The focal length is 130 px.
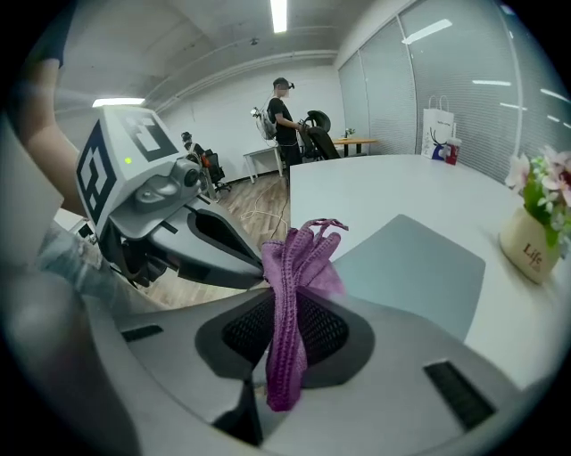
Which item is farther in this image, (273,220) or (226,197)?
(226,197)

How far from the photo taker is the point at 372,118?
176.5cm

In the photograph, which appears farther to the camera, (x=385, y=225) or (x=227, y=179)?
(x=227, y=179)

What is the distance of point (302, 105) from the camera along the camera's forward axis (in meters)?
2.73

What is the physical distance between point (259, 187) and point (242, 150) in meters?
1.35

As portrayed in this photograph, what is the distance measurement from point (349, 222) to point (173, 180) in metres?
0.24

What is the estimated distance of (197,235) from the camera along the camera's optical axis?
10.0 centimetres

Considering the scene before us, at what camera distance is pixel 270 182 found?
3.23m

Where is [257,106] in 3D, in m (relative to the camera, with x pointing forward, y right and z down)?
(2.760, -0.761, -3.048)

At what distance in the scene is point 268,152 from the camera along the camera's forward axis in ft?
11.24

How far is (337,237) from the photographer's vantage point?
129 mm

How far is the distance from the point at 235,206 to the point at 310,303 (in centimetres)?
262.5

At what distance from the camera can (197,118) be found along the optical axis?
2.75m

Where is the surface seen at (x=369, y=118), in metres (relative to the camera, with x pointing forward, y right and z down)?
(1.837, 1.503, -1.950)

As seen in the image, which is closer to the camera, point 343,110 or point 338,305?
point 338,305

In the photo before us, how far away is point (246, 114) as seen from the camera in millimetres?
2852

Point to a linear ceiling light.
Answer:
(278, 14)

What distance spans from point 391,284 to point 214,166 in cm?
395.2
